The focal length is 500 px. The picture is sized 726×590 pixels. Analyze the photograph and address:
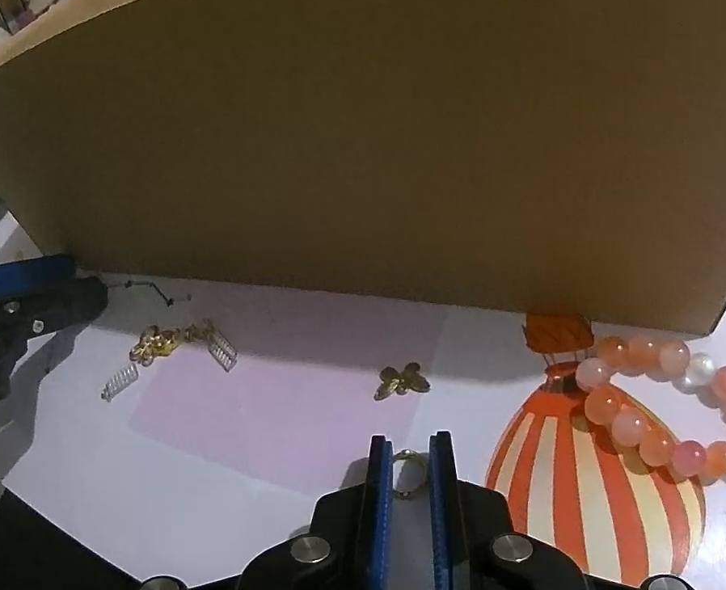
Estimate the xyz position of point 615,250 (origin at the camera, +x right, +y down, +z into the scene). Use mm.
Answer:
(66, -13, 118)

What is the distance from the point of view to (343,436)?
14.1cm

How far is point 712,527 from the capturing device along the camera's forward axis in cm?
9.5

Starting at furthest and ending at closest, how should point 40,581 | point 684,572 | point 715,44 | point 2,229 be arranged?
point 2,229 > point 40,581 > point 684,572 > point 715,44

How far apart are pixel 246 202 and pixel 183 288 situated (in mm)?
68

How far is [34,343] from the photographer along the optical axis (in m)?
0.204

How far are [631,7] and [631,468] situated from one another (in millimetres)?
112

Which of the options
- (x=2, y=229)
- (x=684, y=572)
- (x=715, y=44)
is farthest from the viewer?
(x=2, y=229)

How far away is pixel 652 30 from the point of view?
2.76 inches

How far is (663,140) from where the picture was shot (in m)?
0.088

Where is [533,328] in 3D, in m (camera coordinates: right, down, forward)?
(0.053, 0.010, 0.149)

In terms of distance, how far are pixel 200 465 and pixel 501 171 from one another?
0.401 feet

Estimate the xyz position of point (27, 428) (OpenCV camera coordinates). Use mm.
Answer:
(-146, 53, 172)

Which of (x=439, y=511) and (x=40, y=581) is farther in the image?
(x=40, y=581)

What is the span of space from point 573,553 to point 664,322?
76mm

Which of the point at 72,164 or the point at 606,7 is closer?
the point at 606,7

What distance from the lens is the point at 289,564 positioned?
0.242 ft

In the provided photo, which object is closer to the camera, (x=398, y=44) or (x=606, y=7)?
(x=606, y=7)

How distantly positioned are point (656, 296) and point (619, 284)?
12mm

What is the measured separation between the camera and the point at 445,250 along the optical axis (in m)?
0.140

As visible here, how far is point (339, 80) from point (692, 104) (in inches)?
2.95

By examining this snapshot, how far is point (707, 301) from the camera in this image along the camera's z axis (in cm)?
11.9

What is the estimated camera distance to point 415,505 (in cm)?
12.3
